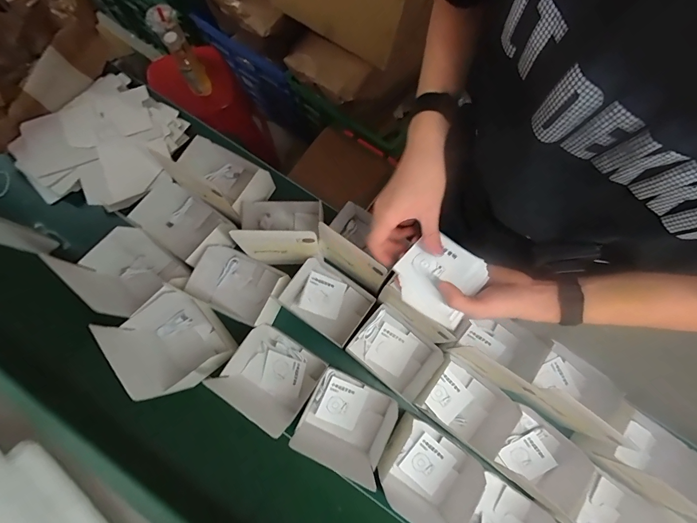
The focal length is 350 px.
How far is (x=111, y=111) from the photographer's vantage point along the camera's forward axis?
792 millimetres

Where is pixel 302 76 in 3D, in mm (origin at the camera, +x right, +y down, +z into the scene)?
(-150, -604, 1156)

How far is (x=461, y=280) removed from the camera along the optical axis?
1.447 feet

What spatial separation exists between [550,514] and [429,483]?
0.212 metres

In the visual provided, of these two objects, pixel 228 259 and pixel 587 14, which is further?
pixel 228 259

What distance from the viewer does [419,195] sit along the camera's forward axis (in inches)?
16.75

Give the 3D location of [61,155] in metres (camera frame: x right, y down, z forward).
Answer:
(-0.620, -0.227, 0.777)

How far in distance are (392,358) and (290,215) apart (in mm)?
377

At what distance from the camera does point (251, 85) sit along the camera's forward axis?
1527 mm

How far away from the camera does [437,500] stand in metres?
0.637

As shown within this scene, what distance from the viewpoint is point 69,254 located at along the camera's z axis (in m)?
0.778

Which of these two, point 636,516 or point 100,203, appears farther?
point 100,203

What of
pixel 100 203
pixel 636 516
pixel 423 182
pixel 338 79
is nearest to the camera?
pixel 423 182

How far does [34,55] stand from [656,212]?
3.955 feet

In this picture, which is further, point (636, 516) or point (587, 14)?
point (636, 516)

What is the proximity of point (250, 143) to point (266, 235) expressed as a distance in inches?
48.69

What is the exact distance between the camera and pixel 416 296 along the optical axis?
449mm

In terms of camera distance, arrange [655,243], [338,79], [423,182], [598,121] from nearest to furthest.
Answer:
[598,121] → [655,243] → [423,182] → [338,79]

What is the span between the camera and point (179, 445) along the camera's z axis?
2.391ft

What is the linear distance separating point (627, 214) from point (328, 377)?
0.534 metres

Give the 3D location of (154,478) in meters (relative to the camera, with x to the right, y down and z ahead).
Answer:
(-0.385, 0.432, 0.692)

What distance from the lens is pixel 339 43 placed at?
41.50 inches

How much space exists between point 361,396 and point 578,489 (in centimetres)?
40.0
